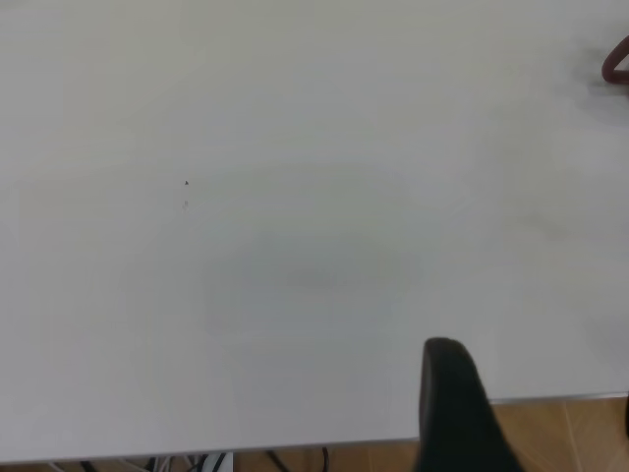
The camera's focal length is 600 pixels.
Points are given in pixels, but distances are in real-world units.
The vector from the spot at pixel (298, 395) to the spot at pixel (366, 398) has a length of 5 cm.
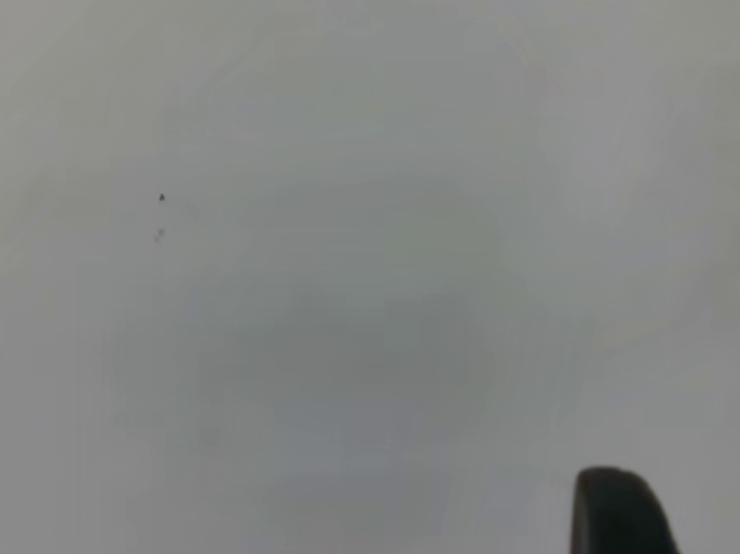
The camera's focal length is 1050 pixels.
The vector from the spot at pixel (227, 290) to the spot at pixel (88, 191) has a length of 10 cm.
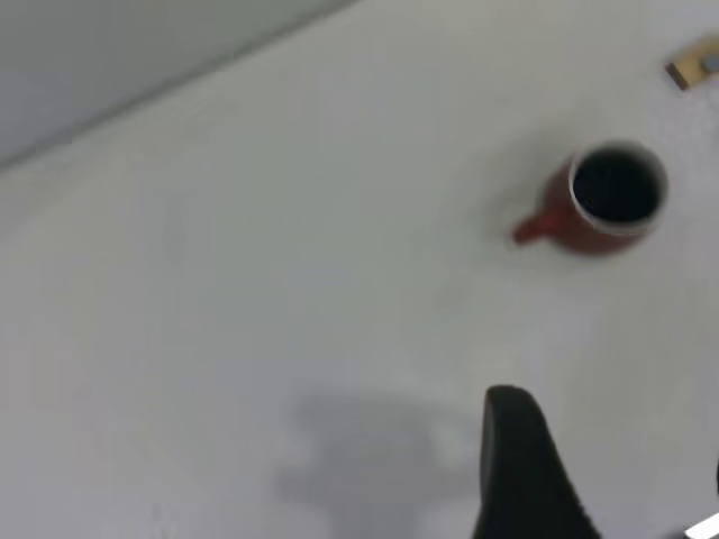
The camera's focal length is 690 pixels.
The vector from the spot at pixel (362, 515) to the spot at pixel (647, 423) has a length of 26 cm.
